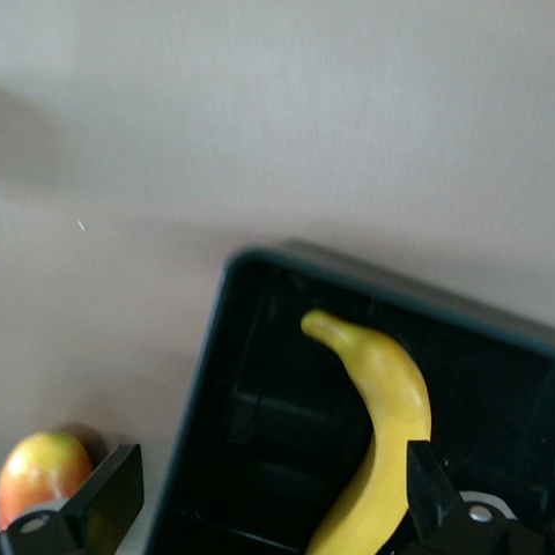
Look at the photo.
Aiming the tool tip at the apple near column 49, row 465 without moving forward requires 15.2 centimetres left and 6.4 centimetres down.
The box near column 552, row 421 is located 21.4 centimetres from the end effector's fingertips.
Lining my fingers up with the banana takes a sideways move of 4.6 centimetres right.
In the gripper frame, the banana's up/down displacement from the approach line is 9.0 centimetres down.
